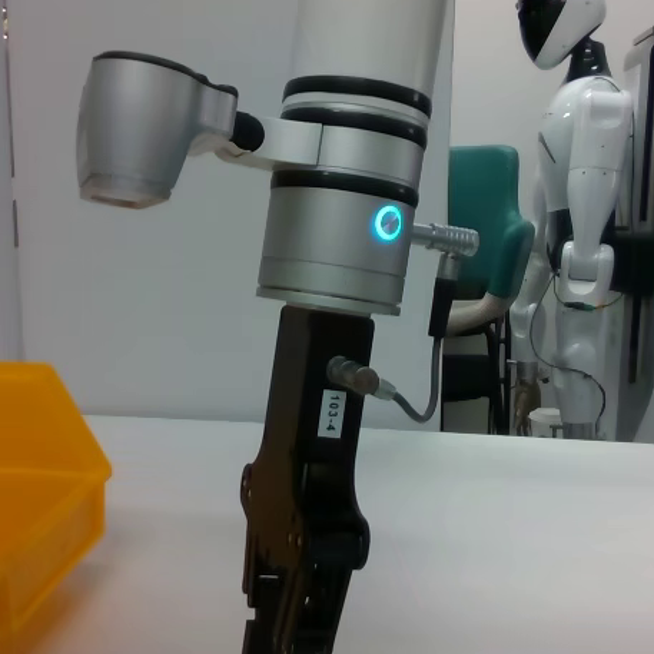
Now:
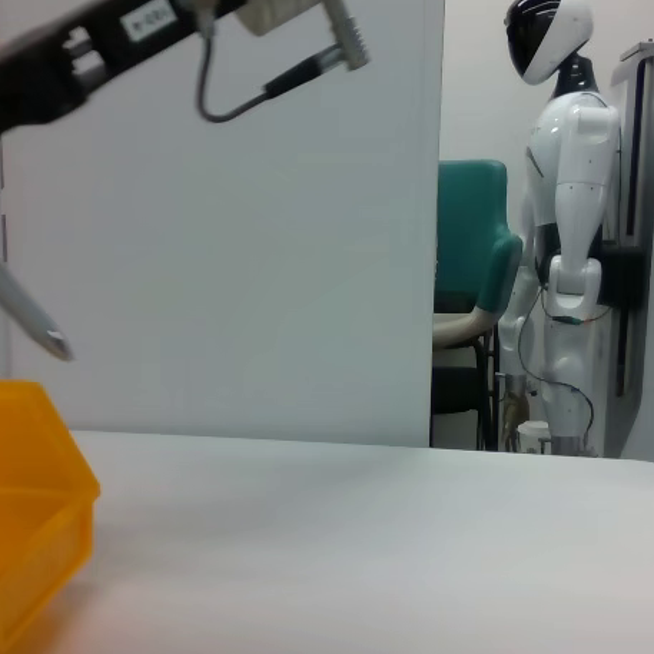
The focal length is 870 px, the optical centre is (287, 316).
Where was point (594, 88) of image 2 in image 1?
[607, 72]
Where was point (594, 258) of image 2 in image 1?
[607, 244]
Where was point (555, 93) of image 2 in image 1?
[568, 78]
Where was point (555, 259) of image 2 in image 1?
[568, 245]
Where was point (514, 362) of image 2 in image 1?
[525, 349]
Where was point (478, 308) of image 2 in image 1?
[490, 294]
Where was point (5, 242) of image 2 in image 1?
[15, 228]
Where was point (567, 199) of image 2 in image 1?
[579, 185]
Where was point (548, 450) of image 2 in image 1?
[560, 436]
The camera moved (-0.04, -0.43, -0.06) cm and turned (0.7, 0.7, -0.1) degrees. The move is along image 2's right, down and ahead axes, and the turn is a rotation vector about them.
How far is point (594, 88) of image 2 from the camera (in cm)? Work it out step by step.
In image 1: (607, 72)
Lens distortion: small
Without the rotation = (607, 72) rotated by (-0.7, -0.7, 0.1) degrees = (594, 85)
Parallax in y = 85 − 88 = -3 px, too small to triangulate
Estimated depth ≈ 208.4 cm
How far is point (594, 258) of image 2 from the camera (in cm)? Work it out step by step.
In image 1: (607, 244)
Lens distortion: small
Without the rotation = (607, 244) rotated by (-0.7, -0.7, 0.1) degrees = (595, 256)
Parallax in y = 256 − 258 = -2 px, too small to triangulate
Estimated depth ≈ 194.5 cm
